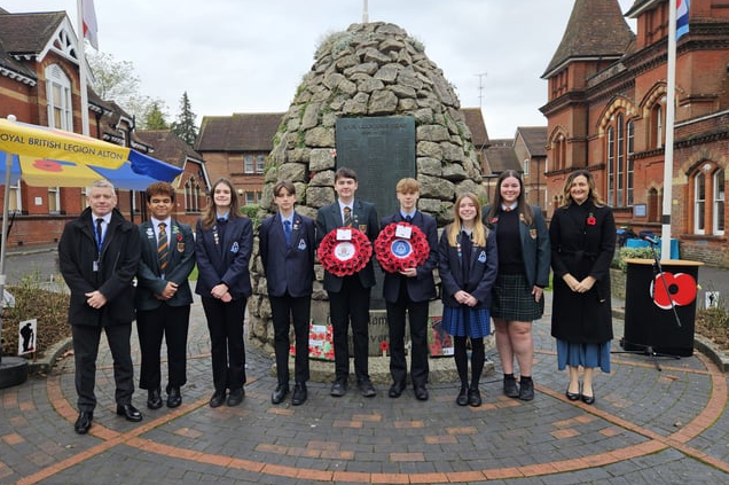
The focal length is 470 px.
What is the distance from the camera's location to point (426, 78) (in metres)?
6.30

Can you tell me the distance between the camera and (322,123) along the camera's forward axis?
6094mm

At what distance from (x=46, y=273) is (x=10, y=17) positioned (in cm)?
1776

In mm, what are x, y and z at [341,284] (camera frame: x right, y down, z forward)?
(-227, 407, 4557)

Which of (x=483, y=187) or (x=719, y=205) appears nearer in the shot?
(x=483, y=187)

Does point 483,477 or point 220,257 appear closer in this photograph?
point 483,477

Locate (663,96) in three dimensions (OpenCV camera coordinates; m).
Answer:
(14.35, -7.00, 23.01)

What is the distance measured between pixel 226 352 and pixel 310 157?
2.70 meters

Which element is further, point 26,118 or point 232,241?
point 26,118

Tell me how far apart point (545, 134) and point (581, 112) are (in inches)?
773

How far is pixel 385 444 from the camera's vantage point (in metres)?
3.81

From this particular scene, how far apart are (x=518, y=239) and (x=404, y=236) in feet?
3.58

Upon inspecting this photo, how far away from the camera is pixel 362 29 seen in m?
6.54

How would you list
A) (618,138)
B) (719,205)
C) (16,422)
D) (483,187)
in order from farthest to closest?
(618,138)
(719,205)
(483,187)
(16,422)

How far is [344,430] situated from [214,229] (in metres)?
2.17

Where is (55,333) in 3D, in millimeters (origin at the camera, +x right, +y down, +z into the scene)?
(-4367, 1278, 6633)

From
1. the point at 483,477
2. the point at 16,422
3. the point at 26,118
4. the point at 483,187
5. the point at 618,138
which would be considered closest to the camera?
the point at 483,477

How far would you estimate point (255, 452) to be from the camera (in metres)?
3.66

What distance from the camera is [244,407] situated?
178 inches

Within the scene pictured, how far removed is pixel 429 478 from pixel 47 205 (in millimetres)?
25388

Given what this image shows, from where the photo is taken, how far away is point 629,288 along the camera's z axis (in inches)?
242

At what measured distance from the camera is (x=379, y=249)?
4.49 meters

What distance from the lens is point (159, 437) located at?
3.90m
